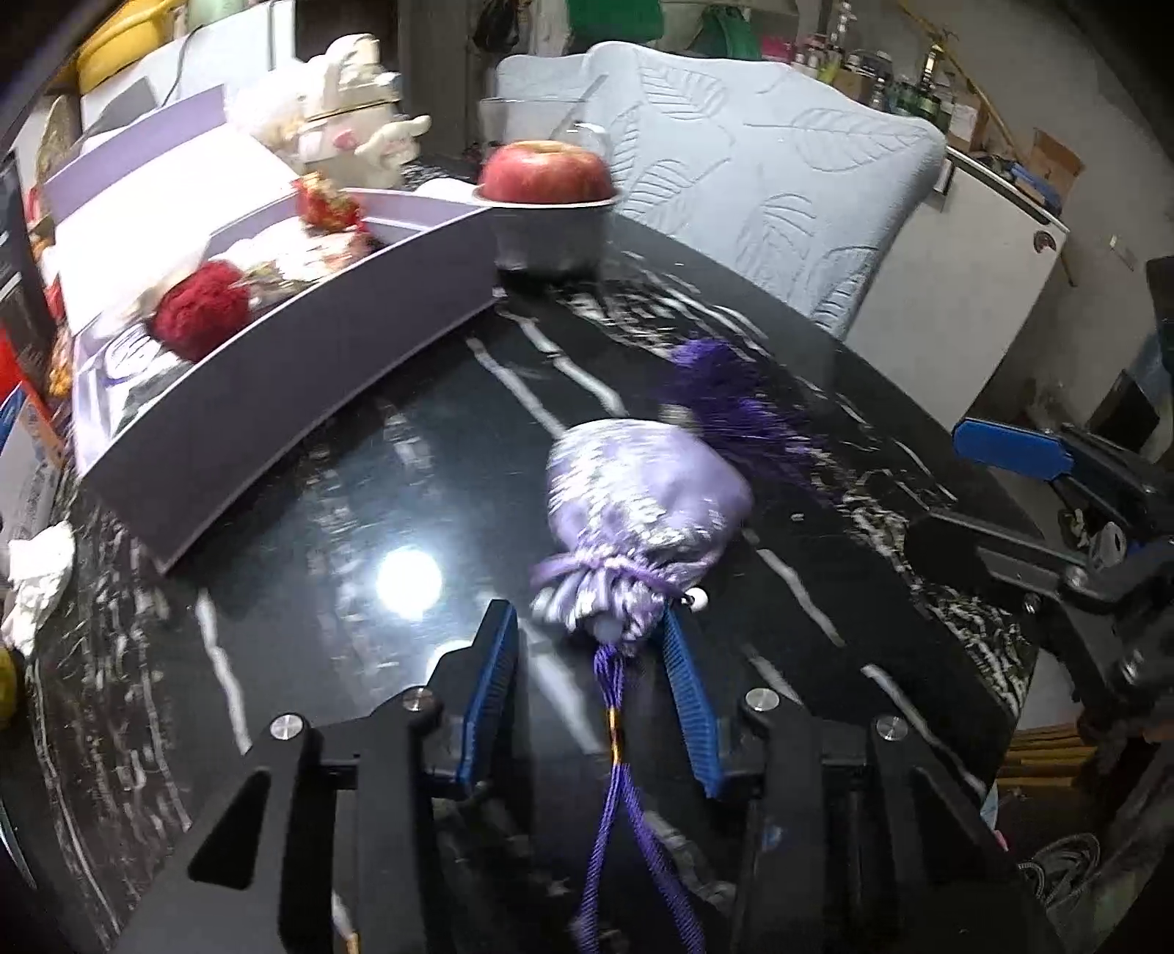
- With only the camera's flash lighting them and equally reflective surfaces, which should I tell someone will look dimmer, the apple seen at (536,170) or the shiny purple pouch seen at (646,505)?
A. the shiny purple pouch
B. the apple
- B
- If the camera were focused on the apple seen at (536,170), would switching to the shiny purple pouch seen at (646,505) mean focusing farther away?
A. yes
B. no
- B
